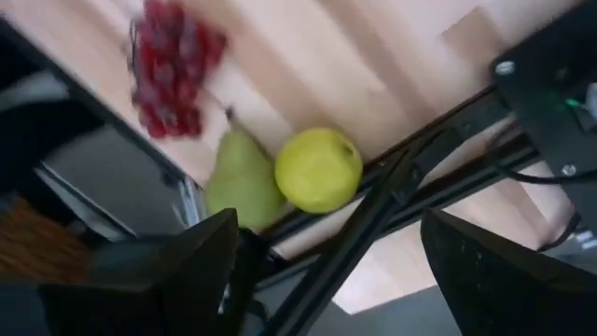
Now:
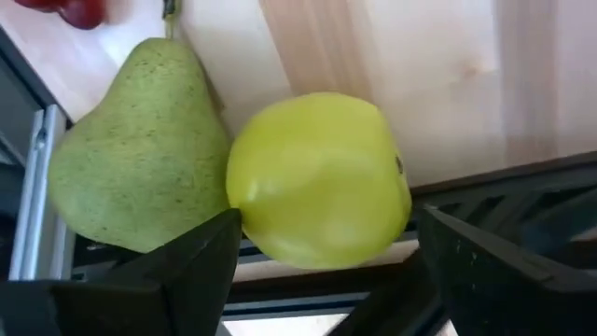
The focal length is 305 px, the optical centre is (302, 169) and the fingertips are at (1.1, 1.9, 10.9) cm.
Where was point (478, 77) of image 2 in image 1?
[377, 93]
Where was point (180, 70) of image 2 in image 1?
[243, 142]
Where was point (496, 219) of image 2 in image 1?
[408, 160]
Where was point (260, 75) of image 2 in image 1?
[277, 130]
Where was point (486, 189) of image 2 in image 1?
[406, 146]
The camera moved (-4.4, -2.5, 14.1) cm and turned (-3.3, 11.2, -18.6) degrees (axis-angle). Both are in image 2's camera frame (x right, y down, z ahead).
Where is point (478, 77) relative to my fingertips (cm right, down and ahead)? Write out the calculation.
Match in image 1: (377, 93)
Lens distortion: small
Without the rotation = (377, 93) rotated by (3.3, -11.2, 18.6) degrees = (340, 95)
Disparity in x = 340 - 478 = -138 px
Pixels from centre = 340 - 302 = 38 px
Depth = (focal length · move right - pixels from centre · move ahead) / disparity = (305 · (-4.4) - 38 · 14.1) / (-138) = (-1342 - 535.8) / (-138) = -1877.8 / (-138) = 13.6 cm
Right of the camera ≈ 8.0 cm
Down from the camera ≈ -4.2 cm
Offset = (right, down, depth) - fingertips = (8.0, -4.2, 13.6) - (1.1, 1.9, 10.9) = (6.9, -6.1, 2.7) cm
Between the fingers? no
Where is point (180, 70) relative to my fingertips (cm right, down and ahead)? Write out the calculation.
Match in image 1: (243, 142)
Lens distortion: small
Without the rotation = (243, 142) rotated by (3.3, -11.2, 18.6) degrees = (194, 94)
Disparity in y = 94 - 70 = 24 px
Pixels from centre = 94 - 169 = -75 px
Depth = (focal length · move down - pixels from centre · move ahead) / disparity = (305 · (-2.5) - (-75) · 14.1) / 24 = (-762.5 - (-1057.5)) / 24 = 295 / 24 = 12.3 cm
Right of the camera = (x - centre x) · depth / focal length = (180 - 302) · 12.3 / 305 = -4.9 cm
Down from the camera = (y - centre y) · depth / focal length = (70 - 169) · 12.3 / 305 = -4.0 cm
Offset = (right, down, depth) - fingertips = (-4.9, -4.0, 12.3) - (1.1, 1.9, 10.9) = (-6.0, -5.9, 1.4) cm
Between the fingers? no
